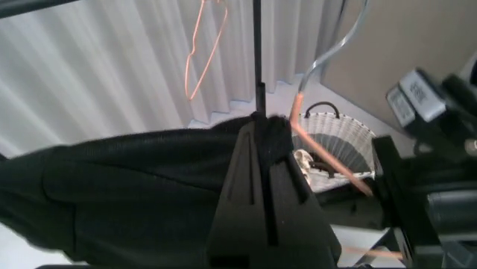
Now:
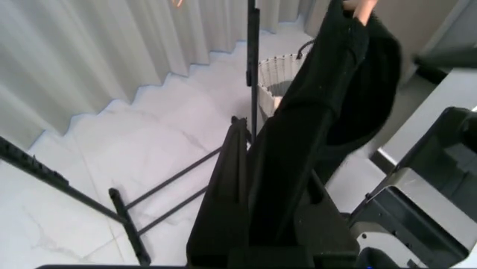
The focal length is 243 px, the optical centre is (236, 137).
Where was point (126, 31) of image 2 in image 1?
[156, 85]
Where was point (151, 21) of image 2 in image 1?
[178, 77]
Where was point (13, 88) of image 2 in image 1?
[59, 133]
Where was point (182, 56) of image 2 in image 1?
[204, 106]
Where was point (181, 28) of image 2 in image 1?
[204, 82]
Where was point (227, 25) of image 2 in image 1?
[246, 79]
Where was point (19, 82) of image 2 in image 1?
[65, 128]
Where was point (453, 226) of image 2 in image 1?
out of view
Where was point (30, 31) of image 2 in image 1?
[79, 88]
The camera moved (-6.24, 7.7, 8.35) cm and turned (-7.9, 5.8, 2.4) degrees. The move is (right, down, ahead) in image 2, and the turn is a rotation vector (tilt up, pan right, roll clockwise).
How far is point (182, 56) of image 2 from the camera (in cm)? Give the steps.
Same point in image 1: (204, 106)
Lens distortion: small
Without the rotation = (204, 106) rotated by (7.9, -5.8, -2.4) degrees = (175, 72)
Disparity in y = 72 - 56 = 16 px
Pixels from centre = 72 - 137 = -65 px
Depth = (focal length × move down - pixels from centre × move ahead) / disparity = (243 × 7.7 - (-65) × 8.35) / 16 = (1871.1 - (-542.75)) / 16 = 2413.85 / 16 = 150.9 cm
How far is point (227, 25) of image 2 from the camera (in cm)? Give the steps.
Same point in image 1: (246, 79)
Lens distortion: small
Without the rotation = (246, 79) rotated by (7.9, -5.8, -2.4) degrees = (218, 42)
Disparity in y = 42 - 25 = 17 px
Pixels from centre = 42 - 137 = -95 px
Depth = (focal length × move down - pixels from centre × move ahead) / disparity = (243 × 7.7 - (-95) × 8.35) / 17 = (1871.1 - (-793.25)) / 17 = 2664.35 / 17 = 156.7 cm
